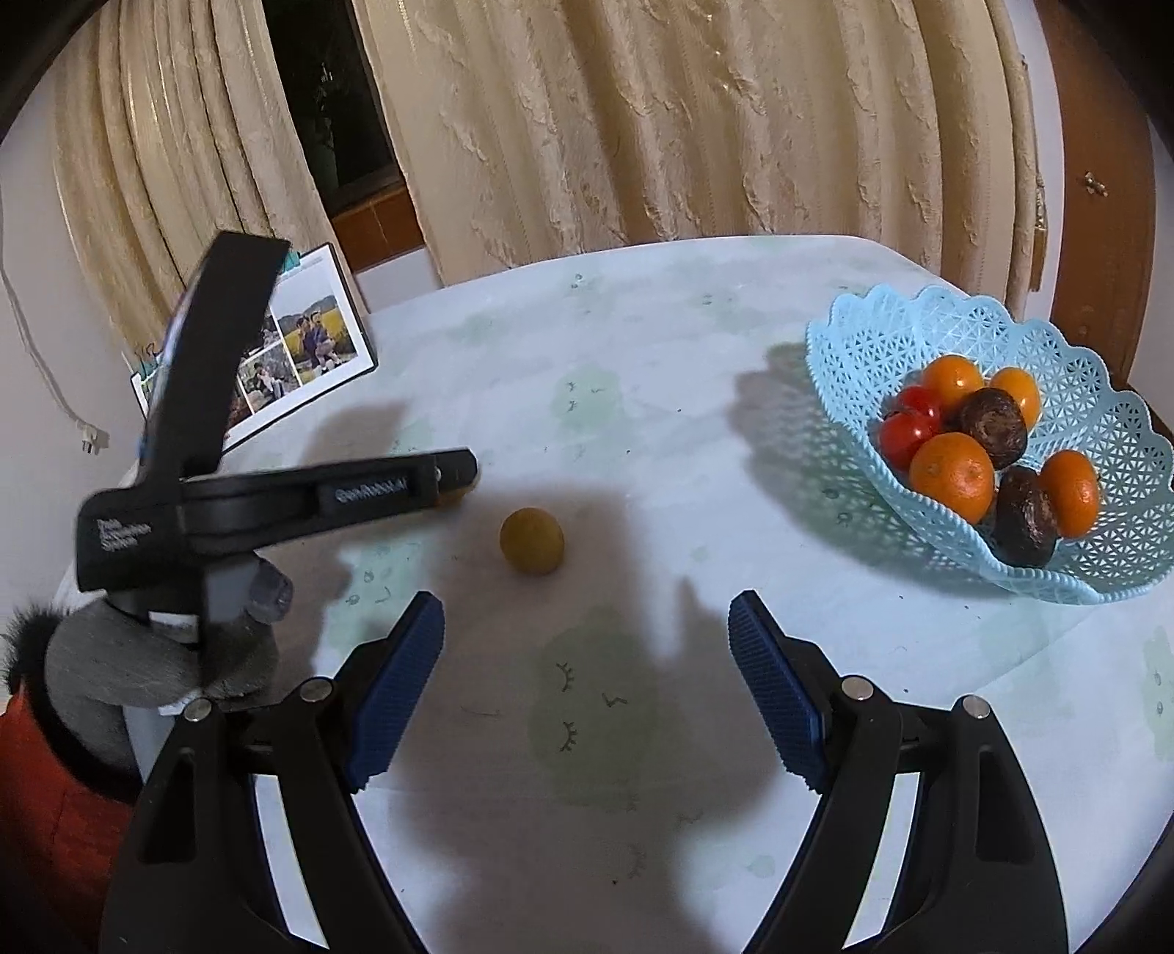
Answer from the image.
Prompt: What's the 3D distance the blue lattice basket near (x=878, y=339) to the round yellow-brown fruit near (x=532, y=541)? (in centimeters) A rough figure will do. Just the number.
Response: 21

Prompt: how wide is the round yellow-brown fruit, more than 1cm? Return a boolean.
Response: true

